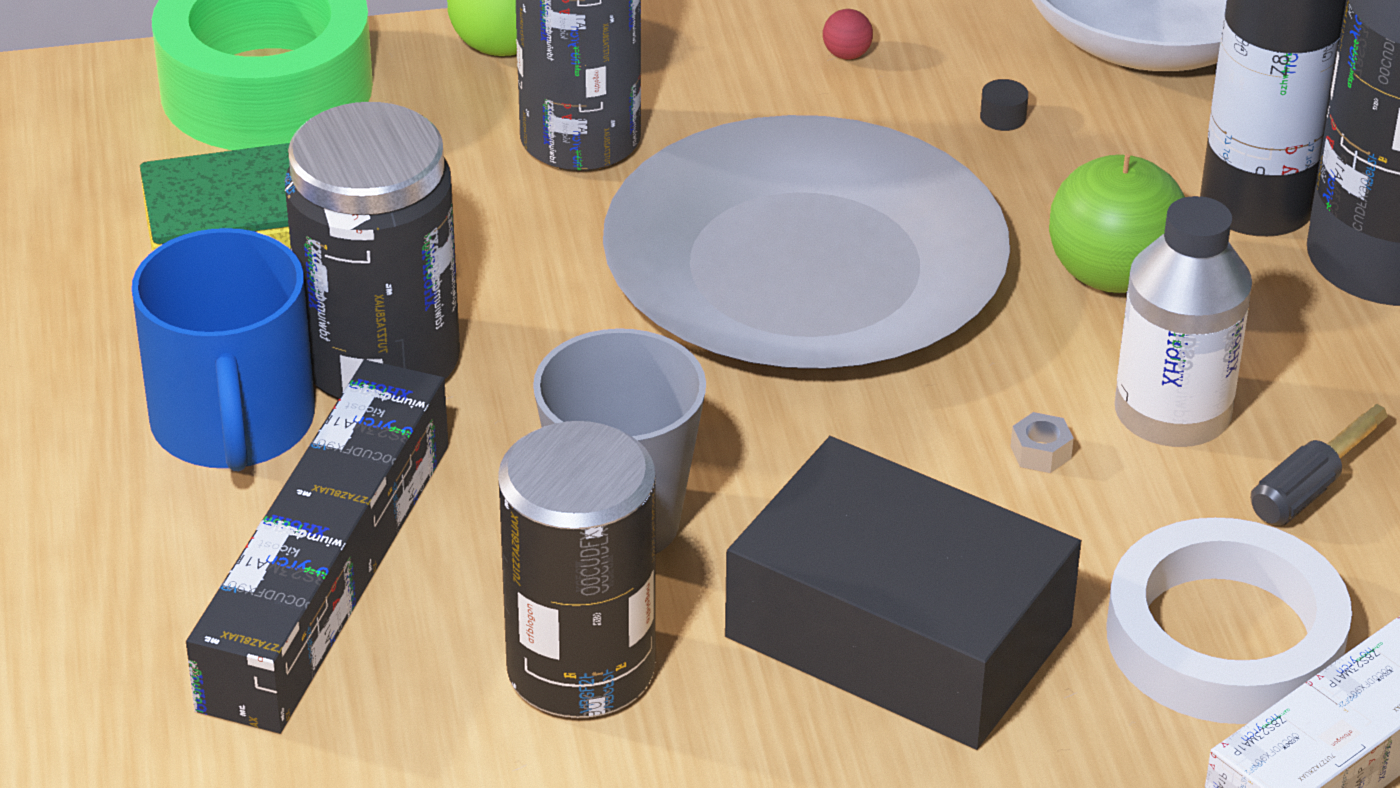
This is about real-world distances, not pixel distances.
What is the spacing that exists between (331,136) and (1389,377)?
20.82 inches

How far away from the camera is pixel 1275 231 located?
1.714 meters

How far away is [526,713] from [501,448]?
6.87 inches

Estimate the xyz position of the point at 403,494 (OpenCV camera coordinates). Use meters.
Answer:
(-0.137, 0.046, 1.536)

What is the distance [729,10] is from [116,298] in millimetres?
403

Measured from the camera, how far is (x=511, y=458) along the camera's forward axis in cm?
140.0

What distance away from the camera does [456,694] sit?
146.4 centimetres

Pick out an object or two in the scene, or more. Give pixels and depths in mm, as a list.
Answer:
- cap (1004, 104): 1772 mm
- ball (847, 34): 1811 mm

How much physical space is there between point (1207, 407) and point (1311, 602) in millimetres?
129

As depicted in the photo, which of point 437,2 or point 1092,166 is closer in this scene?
point 1092,166

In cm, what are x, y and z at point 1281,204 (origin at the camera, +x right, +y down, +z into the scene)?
(29.8, -9.7, 170.2)

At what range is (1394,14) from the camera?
5.152 feet

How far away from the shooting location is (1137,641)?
4.788ft

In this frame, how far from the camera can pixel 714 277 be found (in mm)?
1680

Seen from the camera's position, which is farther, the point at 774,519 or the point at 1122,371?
the point at 1122,371

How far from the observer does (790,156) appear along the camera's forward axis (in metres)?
1.743

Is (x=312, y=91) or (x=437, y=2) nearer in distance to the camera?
(x=312, y=91)

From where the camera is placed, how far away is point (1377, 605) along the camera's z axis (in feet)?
4.960
